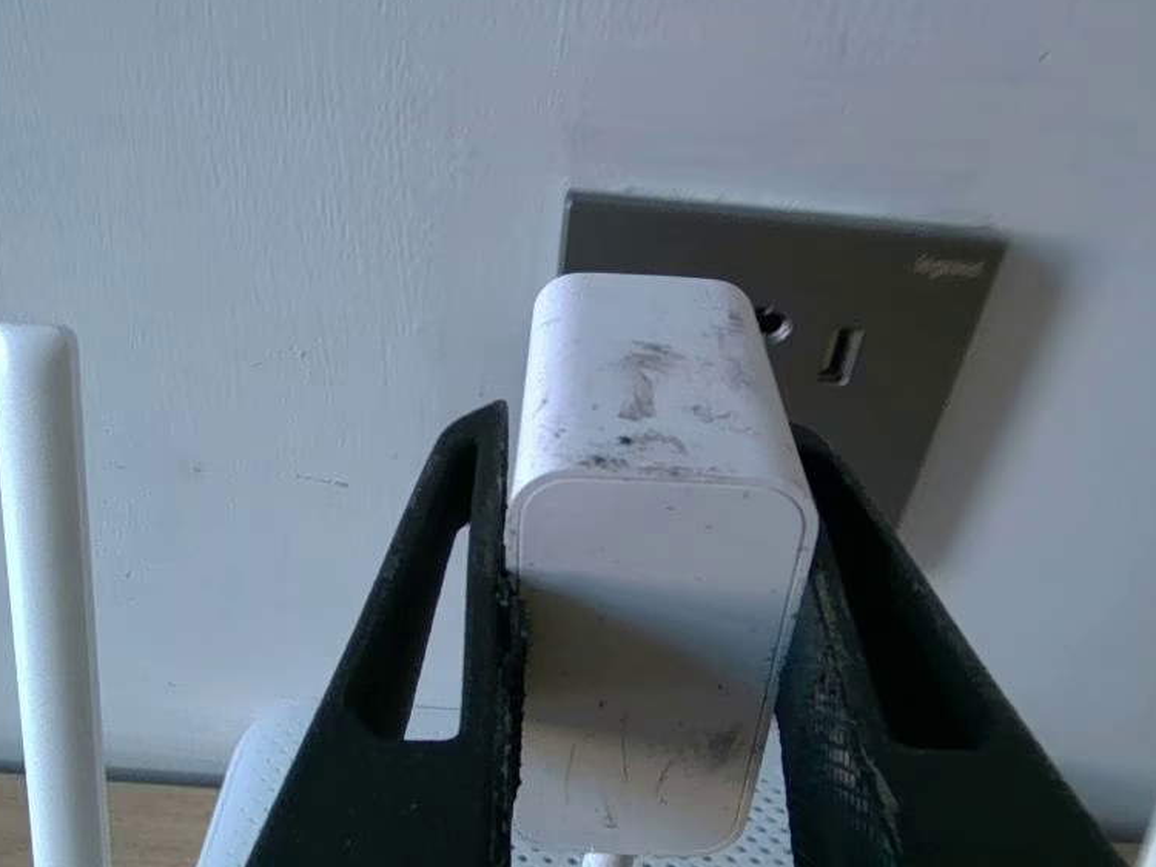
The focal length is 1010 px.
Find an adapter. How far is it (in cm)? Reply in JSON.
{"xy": [658, 563], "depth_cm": 9.6}
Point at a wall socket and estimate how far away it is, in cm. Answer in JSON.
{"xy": [870, 333], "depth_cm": 20.9}
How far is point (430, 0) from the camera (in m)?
0.186
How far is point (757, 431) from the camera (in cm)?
9.9
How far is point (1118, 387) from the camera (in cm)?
22.2
